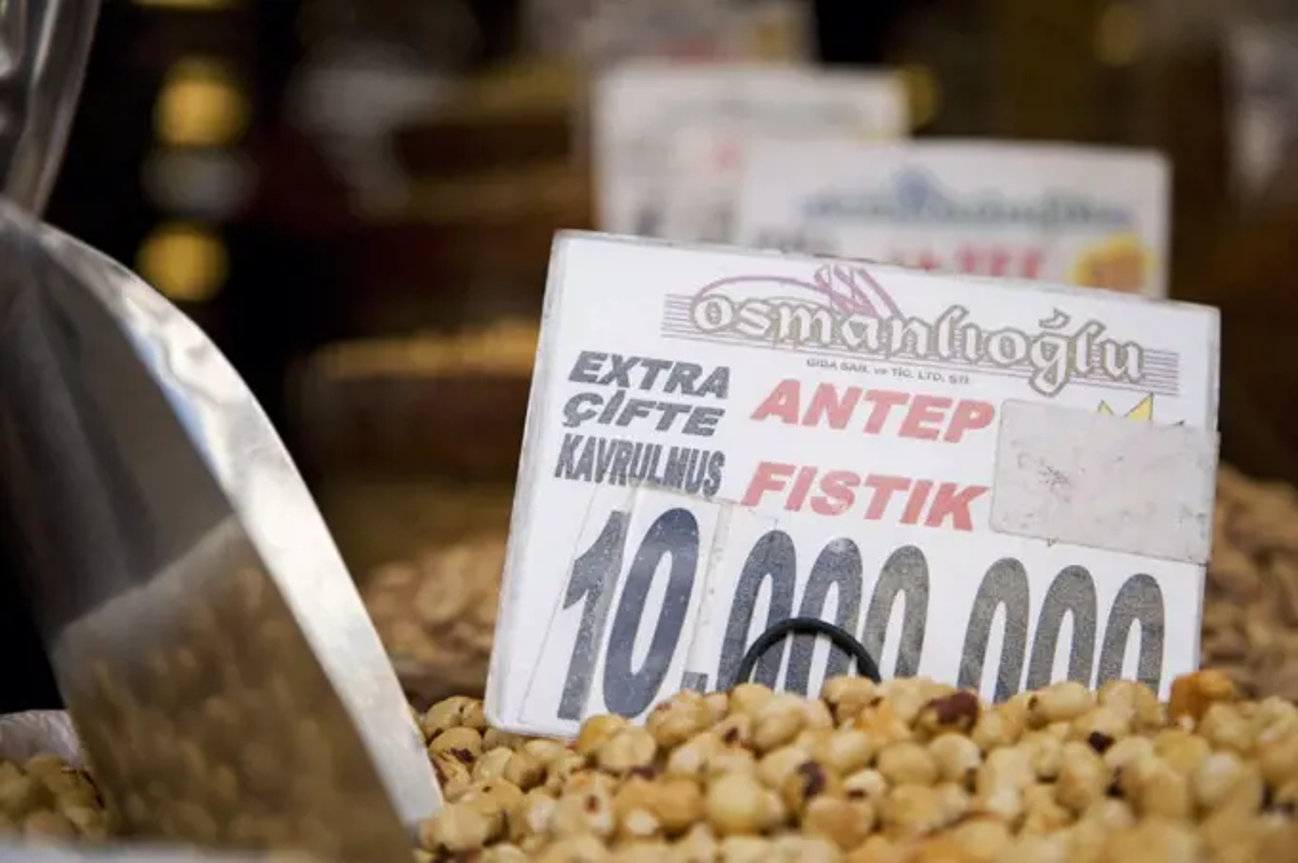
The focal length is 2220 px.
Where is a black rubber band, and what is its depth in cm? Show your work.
Pixel: (806, 629)
Edge pixels: (749, 648), (863, 646)
Apparent size = sqrt((863 - 749)**2 + (648 - 646)**2) = 114 px
True size ~ 3.2 cm
Depth = focal length * true size / apparent size = 2220 * 3.2 / 114 = 62.3 cm
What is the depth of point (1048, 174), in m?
0.93
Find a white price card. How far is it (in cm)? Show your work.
Pixel: (848, 480)
Edge pixels: (516, 497), (1214, 457)
Apparent size = sqrt((1214 - 516)**2 + (497 - 457)**2) = 699 px
True size ~ 20.2 cm
Depth = focal length * true size / apparent size = 2220 * 20.2 / 699 = 64.2 cm
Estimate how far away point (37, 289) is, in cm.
55.6
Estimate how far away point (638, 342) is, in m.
0.64
